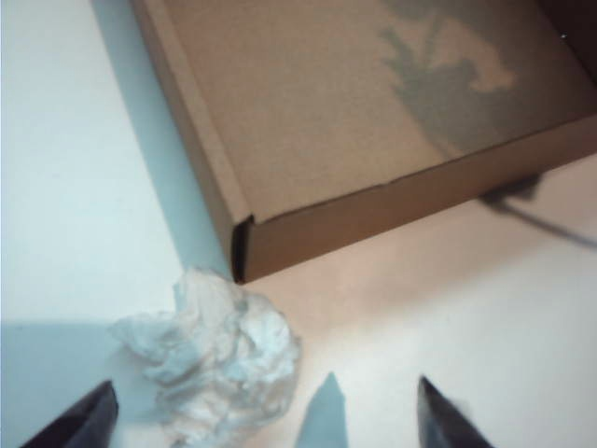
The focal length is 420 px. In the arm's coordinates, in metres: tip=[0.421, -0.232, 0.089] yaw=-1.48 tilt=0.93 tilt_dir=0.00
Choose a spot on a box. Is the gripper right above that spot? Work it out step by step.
Box: pixel (339, 120)
Going straight down, the gripper lands at: (261, 397)
Gap right in the picture ≈ 0.026 m
Gap up in the picture ≈ 0.110 m
Picture right, in the arm's axes = (cos(yaw), sin(yaw)) = (cos(-1.48), sin(-1.48)) = (0.091, -0.996)
Picture up, in the arm's axes = (-sin(yaw), cos(yaw)) = (0.996, 0.091)
Move = gap right × picture right + gap up × picture up = 0.026 × (0.091, -0.996) + 0.110 × (0.996, 0.091) = (0.112, -0.016) m
Goal = tip + move = (0.421, -0.232) + (0.112, -0.016) = (0.533, -0.248) m
Length of the move = √(0.112² + (-0.016)²) = 0.113 m
Lined up (within 0.02 m)? 0.113 ≥ 0.02, so no
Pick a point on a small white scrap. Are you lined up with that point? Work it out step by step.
Small white scrap: pixel (225, 354)
Going straight down, the gripper lands at: (261, 397)
Gap right in the picture ≈ -0.012 m
Gap up in the picture ≈ 0.011 m
Picture right, in the arm's axes = (cos(yaw), sin(yaw)) = (cos(-1.48), sin(-1.48)) = (0.091, -0.996)
Picture up, in the arm's axes = (-sin(yaw), cos(yaw)) = (0.996, 0.091)
Move = gap right × picture right + gap up × picture up = -0.012 × (0.091, -0.996) + 0.011 × (0.996, 0.091) = (0.010, 0.013) m
Goal = tip + move = (0.421, -0.232) + (0.010, 0.013) = (0.431, -0.219) m
Length of the move = √(0.010² + 0.013²) = 0.016 m
Lined up (within 0.02 m)? 0.016 < 0.02, so yes
